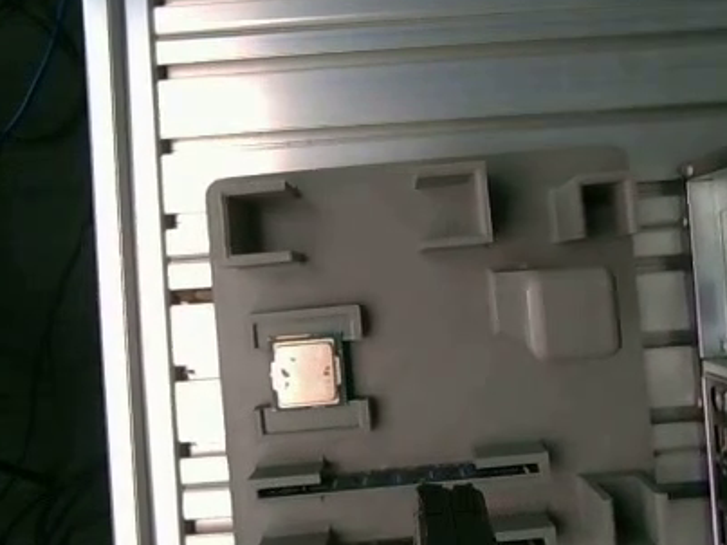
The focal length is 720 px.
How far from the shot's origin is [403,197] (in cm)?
36.9

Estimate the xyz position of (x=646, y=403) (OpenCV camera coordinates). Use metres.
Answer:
(0.147, 0.068, 0.366)

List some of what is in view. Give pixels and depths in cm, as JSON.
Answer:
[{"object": "cpu", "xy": [303, 374], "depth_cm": 35.8}]

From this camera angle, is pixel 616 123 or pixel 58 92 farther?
pixel 58 92

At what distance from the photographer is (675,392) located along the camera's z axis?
369mm

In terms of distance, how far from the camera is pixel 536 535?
1.127 feet

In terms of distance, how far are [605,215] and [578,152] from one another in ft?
0.13

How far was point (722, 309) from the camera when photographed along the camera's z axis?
0.35 m

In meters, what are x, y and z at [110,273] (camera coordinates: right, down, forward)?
(-0.132, 0.000, 0.381)

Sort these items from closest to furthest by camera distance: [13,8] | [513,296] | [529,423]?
1. [513,296]
2. [529,423]
3. [13,8]

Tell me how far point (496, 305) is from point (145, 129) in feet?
0.68

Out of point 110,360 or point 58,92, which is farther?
point 58,92

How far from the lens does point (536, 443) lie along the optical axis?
14.14 inches

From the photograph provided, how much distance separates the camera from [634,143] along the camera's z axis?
0.37 metres

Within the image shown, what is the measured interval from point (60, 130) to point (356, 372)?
3.441 ft

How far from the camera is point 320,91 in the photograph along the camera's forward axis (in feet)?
1.24

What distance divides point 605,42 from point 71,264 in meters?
1.07

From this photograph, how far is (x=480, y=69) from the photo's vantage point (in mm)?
374
